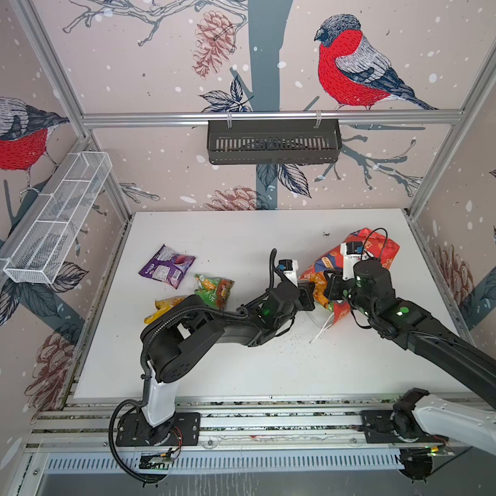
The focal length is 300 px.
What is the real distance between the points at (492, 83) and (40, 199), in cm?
126.8
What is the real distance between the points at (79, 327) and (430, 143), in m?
1.321
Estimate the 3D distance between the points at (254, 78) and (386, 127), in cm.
45.8
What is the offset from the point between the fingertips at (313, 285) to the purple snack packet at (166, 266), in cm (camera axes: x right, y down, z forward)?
-47.0, -4.4, 13.1
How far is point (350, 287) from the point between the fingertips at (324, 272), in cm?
13.2
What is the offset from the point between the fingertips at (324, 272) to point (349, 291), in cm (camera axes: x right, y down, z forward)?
2.6, 3.0, -13.0
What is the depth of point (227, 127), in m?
0.926
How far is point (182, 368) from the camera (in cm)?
48.7
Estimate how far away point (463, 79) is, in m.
0.874
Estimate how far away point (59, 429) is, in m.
0.761
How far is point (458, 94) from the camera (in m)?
0.900
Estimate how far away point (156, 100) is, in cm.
91.8
